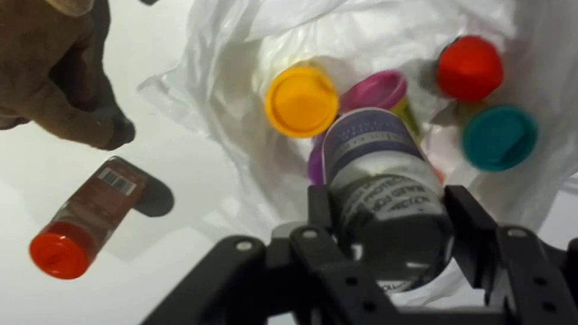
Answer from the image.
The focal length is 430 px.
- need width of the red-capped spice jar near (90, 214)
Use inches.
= 1.7
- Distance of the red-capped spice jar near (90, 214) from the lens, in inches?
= 13.1
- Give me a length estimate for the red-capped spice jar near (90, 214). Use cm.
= 11.4
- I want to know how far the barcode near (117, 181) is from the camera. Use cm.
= 37.4
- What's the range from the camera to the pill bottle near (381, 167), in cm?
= 15.3
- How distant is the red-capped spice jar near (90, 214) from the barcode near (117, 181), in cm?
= 4.7
